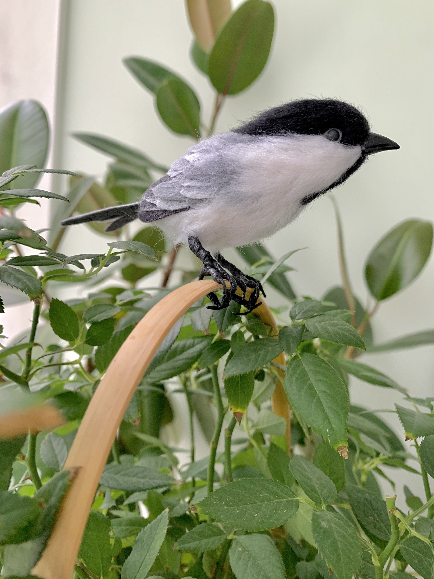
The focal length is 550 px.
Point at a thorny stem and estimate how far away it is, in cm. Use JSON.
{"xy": [216, 431], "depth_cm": 23.0}
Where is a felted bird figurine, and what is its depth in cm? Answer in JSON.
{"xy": [251, 184], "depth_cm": 21.9}
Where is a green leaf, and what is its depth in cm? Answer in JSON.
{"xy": [319, 397], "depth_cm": 18.1}
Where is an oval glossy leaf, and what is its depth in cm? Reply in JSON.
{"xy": [251, 504], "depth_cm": 17.3}
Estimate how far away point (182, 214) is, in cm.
24.0
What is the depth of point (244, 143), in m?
0.226
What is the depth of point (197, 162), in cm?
23.1
